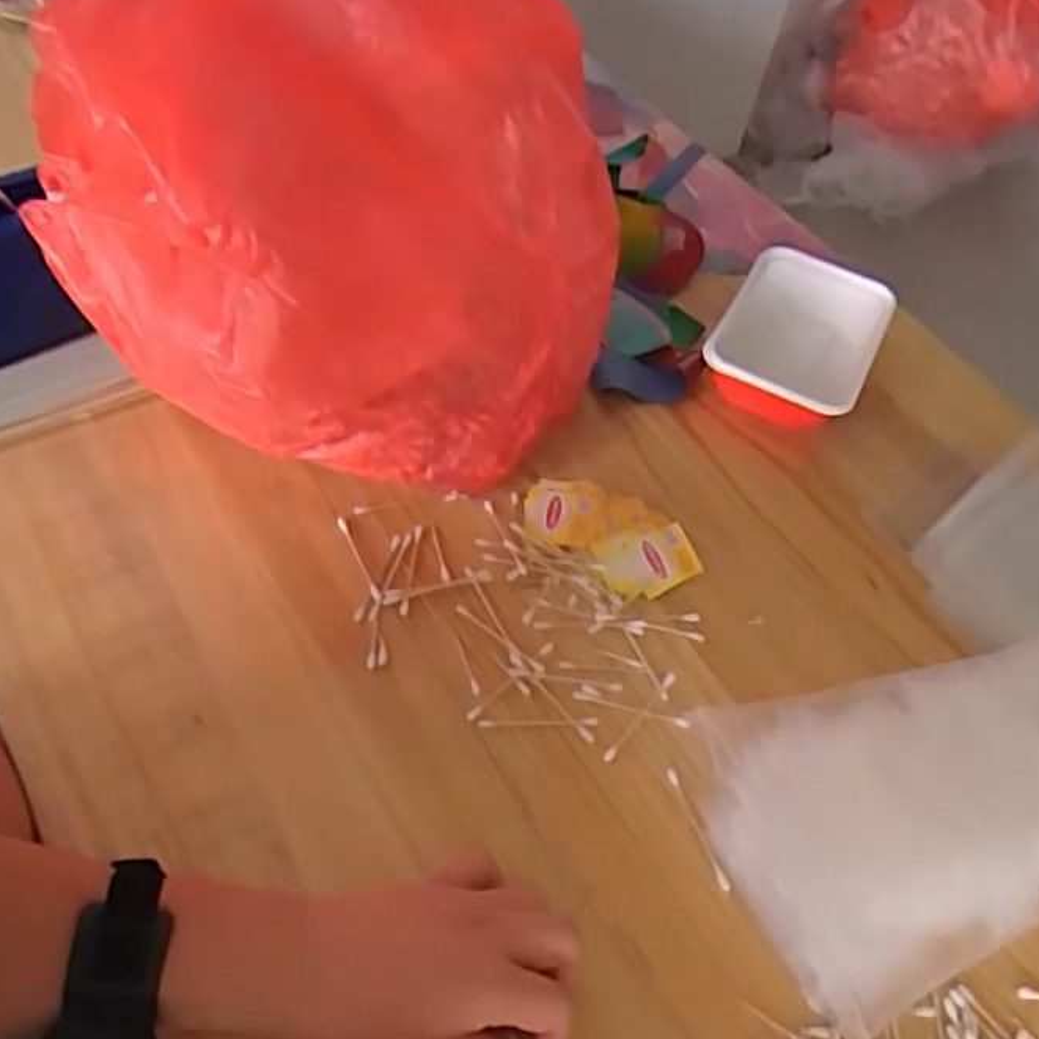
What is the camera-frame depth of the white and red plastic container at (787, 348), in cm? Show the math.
Edges: (829, 261), (762, 417)
Actual span across the line of sight ~ 13.8 cm
Span in pixels = sqrt((829 - 762)**2 + (417 - 261)**2) = 170 px
Focal length ~ 890 px
Depth = focal length * actual span / span in pixels = 890 * 13.8 / 170 = 72.2 cm
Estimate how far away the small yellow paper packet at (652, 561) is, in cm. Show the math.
Edges: (602, 584), (687, 536)
Actual span across the line of sight ~ 6.7 cm
Span in pixels = sqrt((687 - 602)**2 + (584 - 536)**2) = 98 px
Depth = focal length * actual span / span in pixels = 890 * 6.7 / 98 = 60.8 cm
